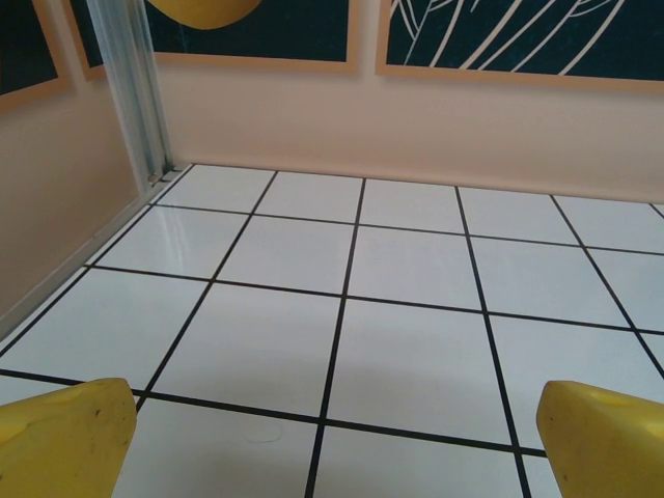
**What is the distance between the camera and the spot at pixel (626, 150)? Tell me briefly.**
About 43.2 centimetres.

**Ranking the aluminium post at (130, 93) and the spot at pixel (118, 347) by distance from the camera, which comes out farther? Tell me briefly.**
The aluminium post at (130, 93) sits farther back.

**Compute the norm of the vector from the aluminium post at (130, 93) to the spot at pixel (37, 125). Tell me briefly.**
About 12.3 centimetres apart.

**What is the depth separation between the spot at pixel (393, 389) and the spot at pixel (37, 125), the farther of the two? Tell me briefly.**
Approximately 11.2 centimetres.

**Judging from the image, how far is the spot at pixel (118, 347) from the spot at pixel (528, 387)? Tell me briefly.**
That's roughly 24.8 centimetres.

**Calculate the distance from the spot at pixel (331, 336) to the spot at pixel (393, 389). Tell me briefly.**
I get 5.3 centimetres.

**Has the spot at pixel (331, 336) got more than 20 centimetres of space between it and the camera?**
Yep.

